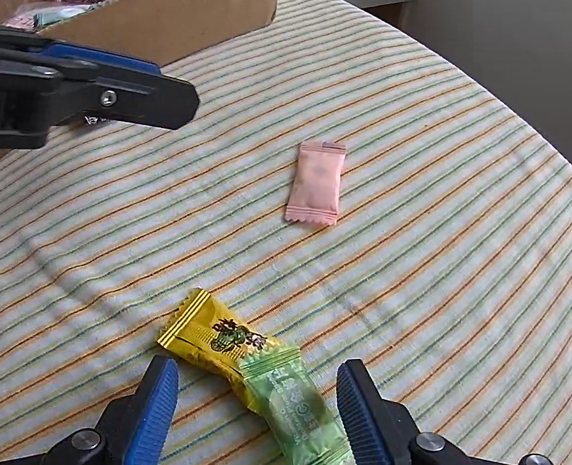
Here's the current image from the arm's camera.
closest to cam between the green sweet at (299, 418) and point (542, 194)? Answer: The green sweet at (299, 418), I think.
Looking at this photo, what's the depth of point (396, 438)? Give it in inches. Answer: About 3.1 inches from the camera.
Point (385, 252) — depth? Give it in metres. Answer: Looks like 0.161 metres.
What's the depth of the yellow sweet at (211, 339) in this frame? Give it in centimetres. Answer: About 12.5 centimetres from the camera.
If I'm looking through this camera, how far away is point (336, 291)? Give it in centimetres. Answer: 15.0 centimetres.
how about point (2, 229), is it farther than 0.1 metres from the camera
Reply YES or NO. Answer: YES
